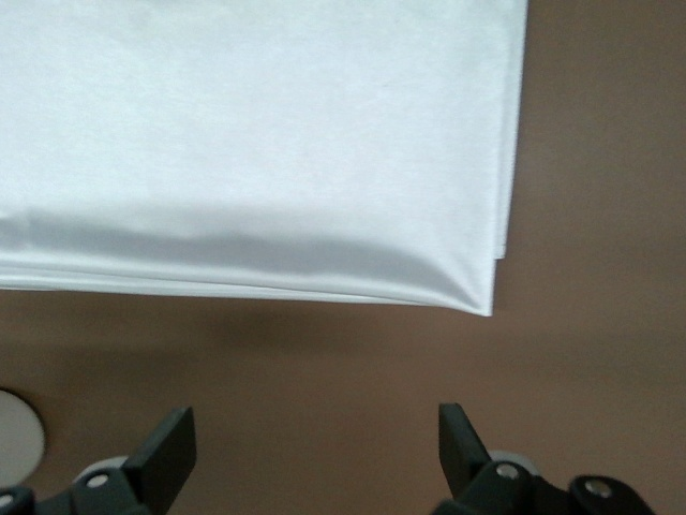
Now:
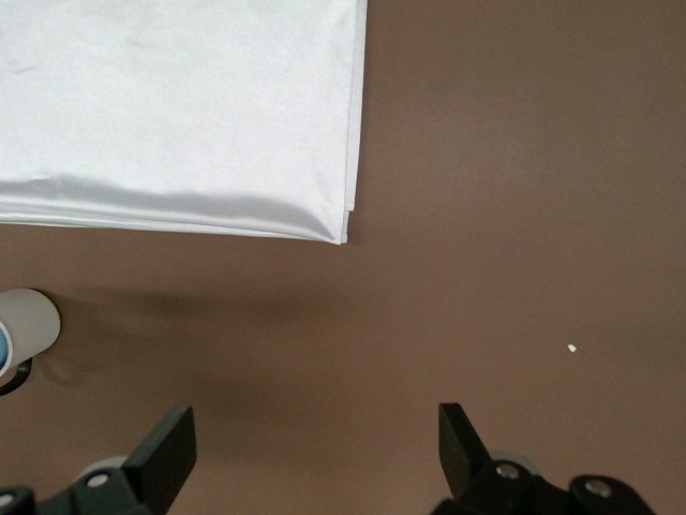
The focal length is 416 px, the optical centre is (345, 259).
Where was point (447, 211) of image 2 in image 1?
[657, 256]
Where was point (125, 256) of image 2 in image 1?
[134, 335]
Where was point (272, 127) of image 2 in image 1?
[371, 125]
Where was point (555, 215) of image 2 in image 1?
out of view
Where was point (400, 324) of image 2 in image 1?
[572, 433]
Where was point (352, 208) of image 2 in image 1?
[501, 255]
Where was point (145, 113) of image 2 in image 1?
[160, 109]
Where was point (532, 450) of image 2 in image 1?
out of view
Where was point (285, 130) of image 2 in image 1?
[393, 130]
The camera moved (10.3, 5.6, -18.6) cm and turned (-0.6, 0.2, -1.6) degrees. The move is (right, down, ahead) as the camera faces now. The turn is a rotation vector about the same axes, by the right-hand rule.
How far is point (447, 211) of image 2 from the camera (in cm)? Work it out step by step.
Same point in image 1: (657, 256)
Lens distortion: small
Corrected for the turn = (657, 256) rotated by (0.6, -0.2, 1.6) degrees = (655, 260)
Shift in x = 655 − 447 = 208 px
Pixels from centre = 655 − 345 = 310 px
Depth = (focal length × move right − pixels from centre × move ahead) ÷ shift = (416 × 10.3 − 310 × (-18.6)) ÷ 208 = (4284.8 − (-5766)) ÷ 208 = 10050.8 ÷ 208 = 48.3 cm
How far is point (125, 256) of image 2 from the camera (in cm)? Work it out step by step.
Same point in image 1: (134, 335)
Lens distortion: small
Corrected for the turn = (134, 335) rotated by (0.6, -0.2, 1.6) degrees = (131, 325)
Shift in y = 325 − 256 = 69 px
Pixels from centre = 325 − 259 = 66 px
Depth = (focal length × move down − pixels from centre × move ahead) ÷ shift = (416 × 5.6 − 66 × (-18.6)) ÷ 69 = (2329.6 − (-1227.6)) ÷ 69 = 3557.2 ÷ 69 = 51.6 cm
